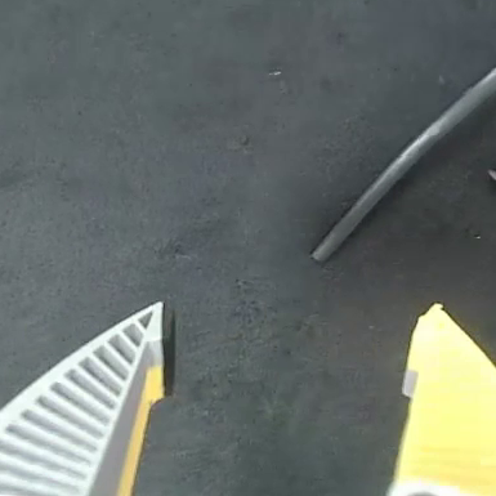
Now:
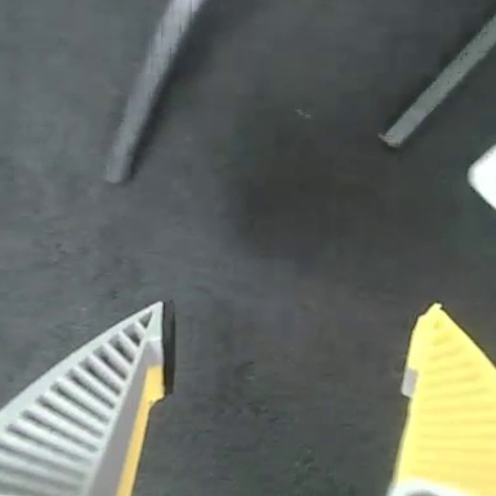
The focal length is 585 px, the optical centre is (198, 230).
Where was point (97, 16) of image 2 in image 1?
[340, 131]
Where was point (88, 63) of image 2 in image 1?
[322, 164]
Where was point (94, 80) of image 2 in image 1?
[323, 177]
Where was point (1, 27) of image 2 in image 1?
[264, 125]
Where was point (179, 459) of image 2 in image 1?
out of view
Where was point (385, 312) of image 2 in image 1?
out of view
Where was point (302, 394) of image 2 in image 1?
hidden
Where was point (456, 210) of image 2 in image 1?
out of view
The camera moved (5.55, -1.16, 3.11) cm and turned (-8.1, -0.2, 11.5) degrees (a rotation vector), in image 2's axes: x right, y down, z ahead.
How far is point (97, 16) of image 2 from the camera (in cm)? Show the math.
In image 1: (340, 131)
Lens distortion: small
With the camera's turn undone = (340, 131) rotated by (8.1, 0.2, -11.5) degrees = (316, 16)
Disparity in x = 316 - 97 = 219 px
Pixels from centre = 316 - 198 = 118 px
Depth = (focal length * move right - pixels from centre * move ahead) / disparity = (585 * 5.55 - 118 * 3.11) / 219 = (3246.75 - 366.98) / 219 = 2879.77 / 219 = 13.1 cm
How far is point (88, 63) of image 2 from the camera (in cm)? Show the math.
In image 1: (322, 164)
Lens distortion: small
With the camera's turn undone = (322, 164) rotated by (8.1, 0.2, -11.5) degrees = (303, 54)
Disparity in x = 303 - 88 = 215 px
Pixels from centre = 303 - 198 = 105 px
Depth = (focal length * move right - pixels from centre * move ahead) / disparity = (585 * 5.55 - 105 * 3.11) / 215 = (3246.75 - 326.55) / 215 = 2920.2 / 215 = 13.6 cm
